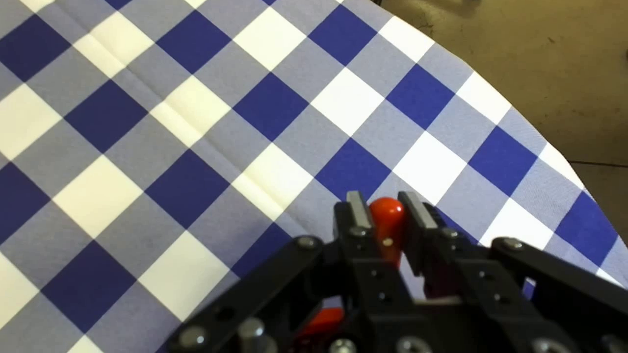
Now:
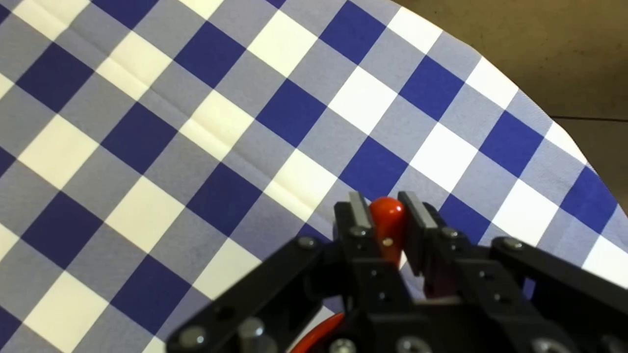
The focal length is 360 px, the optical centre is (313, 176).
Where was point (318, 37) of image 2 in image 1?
[306, 36]
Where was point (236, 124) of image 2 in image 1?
[211, 112]
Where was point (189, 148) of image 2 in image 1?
[158, 131]
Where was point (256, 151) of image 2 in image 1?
[229, 141]
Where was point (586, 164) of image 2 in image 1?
[583, 190]
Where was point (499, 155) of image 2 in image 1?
[489, 171]
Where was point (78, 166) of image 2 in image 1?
[35, 138]
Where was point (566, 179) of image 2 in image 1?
[562, 203]
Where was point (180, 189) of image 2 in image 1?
[141, 173]
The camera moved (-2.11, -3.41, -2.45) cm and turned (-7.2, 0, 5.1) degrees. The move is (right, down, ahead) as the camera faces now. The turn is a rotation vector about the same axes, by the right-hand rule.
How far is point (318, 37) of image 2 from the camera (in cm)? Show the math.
Match in image 1: (306, 36)
Lens distortion: small
Corrected for the turn = (306, 36) rotated by (7.2, 0, -5.1) degrees = (290, -18)
Disparity in y = -18 - 37 = -55 px
Pixels from centre = -18 - 176 = -194 px
Depth = (focal length · move down - pixels from centre · move ahead) / disparity = (360 · (-3.41) - (-194) · (-2.45)) / (-55) = (-1227.6 - 475.3) / (-55) = -1702.9 / (-55) = 31.0 cm
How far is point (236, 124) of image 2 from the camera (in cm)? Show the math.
Match in image 1: (211, 112)
Lens distortion: small
Corrected for the turn = (211, 112) rotated by (7.2, 0, -5.1) degrees = (201, 74)
Disparity in y = 74 - 124 = -50 px
Pixels from centre = 74 - 176 = -102 px
Depth = (focal length · move down - pixels from centre · move ahead) / disparity = (360 · (-3.41) - (-102) · (-2.45)) / (-50) = (-1227.6 - 249.9) / (-50) = -1477.5 / (-50) = 29.6 cm
